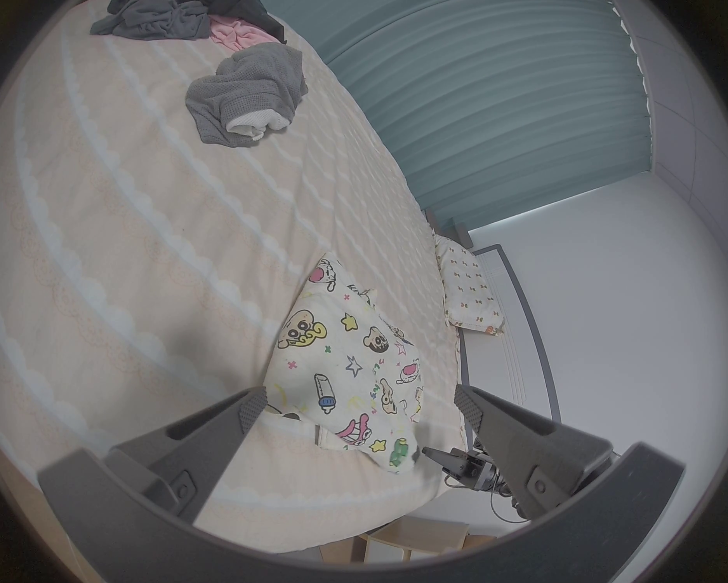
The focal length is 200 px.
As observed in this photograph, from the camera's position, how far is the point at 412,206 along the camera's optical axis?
3.397ft

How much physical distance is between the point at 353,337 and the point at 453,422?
0.690 m

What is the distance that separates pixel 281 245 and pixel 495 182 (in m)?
1.741

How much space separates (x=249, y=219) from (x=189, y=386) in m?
0.171

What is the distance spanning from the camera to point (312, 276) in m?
0.238

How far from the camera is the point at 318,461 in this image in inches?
6.85

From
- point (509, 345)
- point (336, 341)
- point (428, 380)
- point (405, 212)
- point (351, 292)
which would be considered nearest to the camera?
point (336, 341)

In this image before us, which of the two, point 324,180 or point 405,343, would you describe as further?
point 324,180

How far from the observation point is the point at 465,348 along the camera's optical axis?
1070mm

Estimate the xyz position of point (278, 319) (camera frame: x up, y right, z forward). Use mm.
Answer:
(-29, -88, 198)

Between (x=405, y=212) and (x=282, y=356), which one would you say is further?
(x=405, y=212)

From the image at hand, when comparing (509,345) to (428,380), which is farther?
(509,345)

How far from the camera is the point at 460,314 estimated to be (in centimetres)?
95.0

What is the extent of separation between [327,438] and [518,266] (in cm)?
150.2

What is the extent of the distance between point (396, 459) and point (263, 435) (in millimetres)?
190

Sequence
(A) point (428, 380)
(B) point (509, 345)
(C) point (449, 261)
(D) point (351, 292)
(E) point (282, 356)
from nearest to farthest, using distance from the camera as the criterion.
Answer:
1. (E) point (282, 356)
2. (D) point (351, 292)
3. (A) point (428, 380)
4. (B) point (509, 345)
5. (C) point (449, 261)

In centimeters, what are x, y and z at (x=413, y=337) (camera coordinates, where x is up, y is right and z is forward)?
(-11.6, 12.6, 49.6)

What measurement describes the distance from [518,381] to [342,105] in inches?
58.03

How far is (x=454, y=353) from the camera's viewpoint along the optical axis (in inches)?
35.49

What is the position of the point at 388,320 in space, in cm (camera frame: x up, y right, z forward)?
(-5.9, 4.9, 40.4)

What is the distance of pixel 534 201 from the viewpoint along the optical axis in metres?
1.315

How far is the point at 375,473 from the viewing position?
23.6cm

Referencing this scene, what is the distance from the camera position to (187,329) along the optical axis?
119mm
